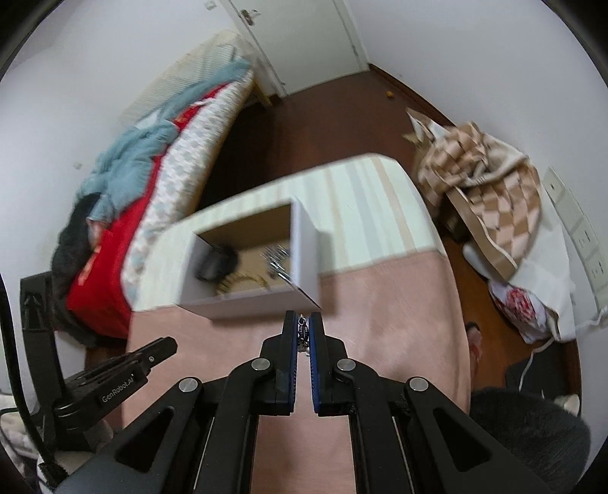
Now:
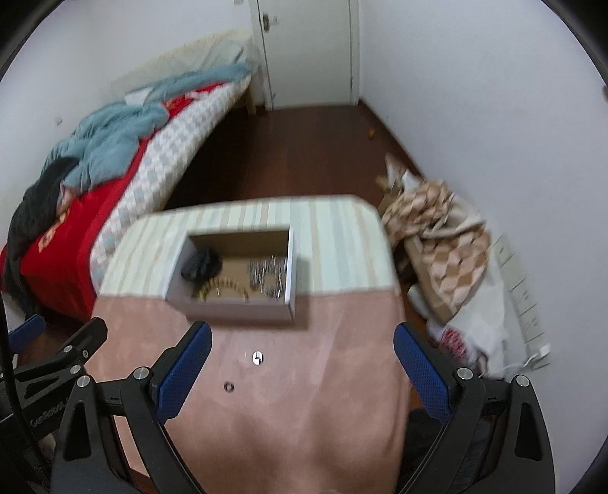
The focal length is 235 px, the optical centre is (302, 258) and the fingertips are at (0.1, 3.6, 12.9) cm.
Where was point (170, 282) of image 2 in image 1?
[184, 287]
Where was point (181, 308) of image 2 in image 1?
[198, 311]
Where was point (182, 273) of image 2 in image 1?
[196, 275]
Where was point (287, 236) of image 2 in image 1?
[290, 210]
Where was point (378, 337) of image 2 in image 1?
[423, 310]
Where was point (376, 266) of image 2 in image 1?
[410, 225]
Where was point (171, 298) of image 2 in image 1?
[186, 303]
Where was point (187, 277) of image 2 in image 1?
[201, 278]
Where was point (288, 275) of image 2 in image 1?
[295, 253]
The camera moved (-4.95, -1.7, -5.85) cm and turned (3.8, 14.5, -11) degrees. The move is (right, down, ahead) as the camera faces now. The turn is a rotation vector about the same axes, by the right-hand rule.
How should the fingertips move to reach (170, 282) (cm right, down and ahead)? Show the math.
Match in image 1: (184, 287)
Lens distortion: significant, but it mostly cancels in the depth
Corrected for the turn = (184, 287) rotated by (-3.8, -14.5, 11) degrees = (89, 276)
Disparity in x = 89 - 170 = -81 px
Pixels from centre = 89 - 302 = -213 px
Depth = (focal length · move right - pixels from centre · move ahead) / disparity = (235 · (-4.95) - (-213) · (-5.85)) / (-81) = (-1163.25 - 1246.05) / (-81) = -2409.3 / (-81) = 29.7 cm
Right of the camera ≈ -18.8 cm
Down from the camera ≈ 3.5 cm
From the fingertips = (right, down, depth) - fingertips = (-18.8, 3.5, 29.7) - (0.1, 3.6, 12.9) = (-18.9, -0.1, 16.8) cm
Between the fingers? no
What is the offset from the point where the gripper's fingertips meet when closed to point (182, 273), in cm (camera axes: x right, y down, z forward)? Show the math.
Match in image 1: (196, 275)
Lens distortion: small
Corrected for the turn = (196, 275) rotated by (-3.8, -14.5, 11) degrees = (110, 264)
Disparity in x = 110 - 182 = -72 px
Pixels from centre = 110 - 302 = -192 px
Depth = (focal length · move right - pixels from centre · move ahead) / disparity = (235 · (-4.95) - (-192) · (-5.85)) / (-72) = (-1163.25 - 1123.2) / (-72) = -2286.45 / (-72) = 31.8 cm
Right of the camera ≈ -17.9 cm
Down from the camera ≈ 2.3 cm
From the fingertips = (right, down, depth) - fingertips = (-17.9, 2.3, 31.8) - (0.1, 3.6, 12.9) = (-18.0, -1.3, 18.9) cm
Between the fingers? no
